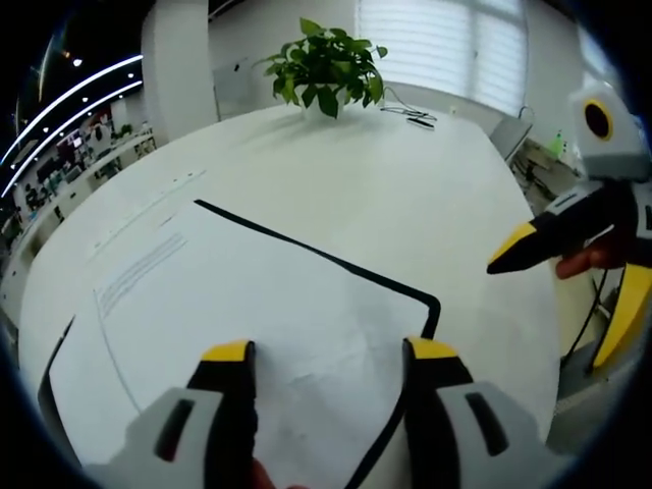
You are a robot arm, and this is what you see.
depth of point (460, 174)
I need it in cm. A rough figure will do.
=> Looks like 33 cm.
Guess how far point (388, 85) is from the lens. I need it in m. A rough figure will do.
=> Approximately 1.65 m.
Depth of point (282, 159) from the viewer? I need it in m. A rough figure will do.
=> Maybe 0.35 m.
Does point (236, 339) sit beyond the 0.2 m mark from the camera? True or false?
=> false
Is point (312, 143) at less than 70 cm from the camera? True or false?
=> true
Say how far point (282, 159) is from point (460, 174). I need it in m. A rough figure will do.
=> roughly 0.33 m
